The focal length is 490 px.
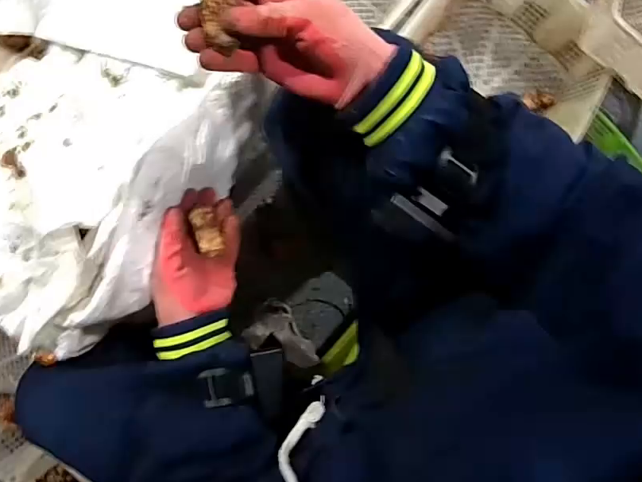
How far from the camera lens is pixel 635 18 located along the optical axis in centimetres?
73.2

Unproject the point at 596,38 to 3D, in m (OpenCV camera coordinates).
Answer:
(0.495, -0.310, 0.694)

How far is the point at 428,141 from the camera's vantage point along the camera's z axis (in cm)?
32.7

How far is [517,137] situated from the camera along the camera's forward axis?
12.96 inches

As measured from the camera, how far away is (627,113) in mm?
915

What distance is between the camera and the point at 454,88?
12.55 inches

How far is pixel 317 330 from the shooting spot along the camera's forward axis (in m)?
0.902

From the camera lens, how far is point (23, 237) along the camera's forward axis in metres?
0.450

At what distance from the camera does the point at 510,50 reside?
0.894m

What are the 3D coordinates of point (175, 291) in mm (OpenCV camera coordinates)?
(-131, 48, 431)

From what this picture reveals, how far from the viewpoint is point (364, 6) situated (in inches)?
35.00
